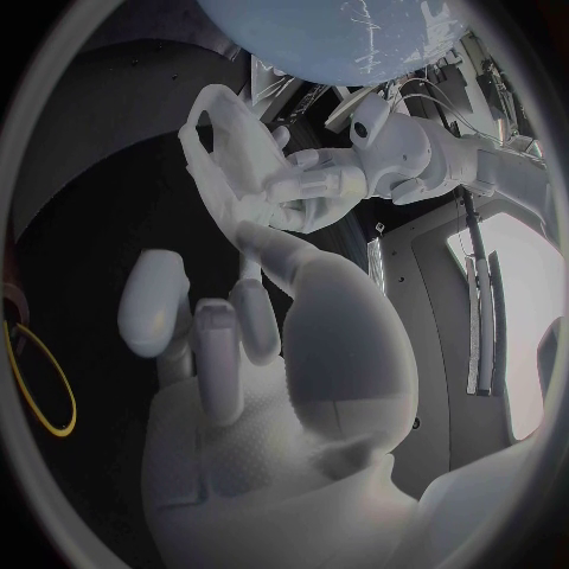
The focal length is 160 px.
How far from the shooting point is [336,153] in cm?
18.0
